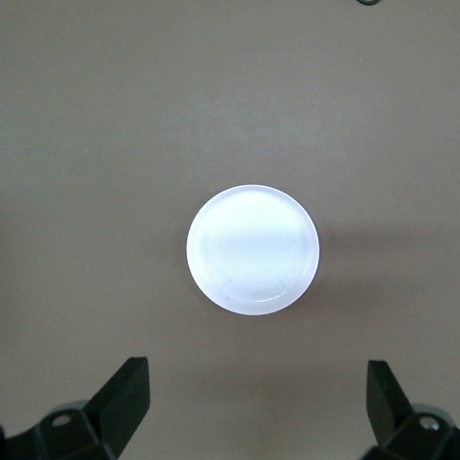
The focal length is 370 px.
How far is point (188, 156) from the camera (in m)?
0.525
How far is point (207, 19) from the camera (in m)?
0.502
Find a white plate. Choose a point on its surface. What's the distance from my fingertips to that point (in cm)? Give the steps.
Where the fingertips would meet: pixel (261, 368), depth ≈ 16.4 cm
White plate: pixel (252, 238), depth ≈ 53.4 cm
Ahead = object depth - fingertip depth = 53.4 - 16.4 = 37.0 cm
Right of the fingertips ≈ -3.8 cm
Down from the fingertips ≈ -5.2 cm
Distance = √(ahead² + right² + down²) = √(37.0² + (-3.8)² + (-5.2)²) = 37.6 cm
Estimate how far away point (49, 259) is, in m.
0.543
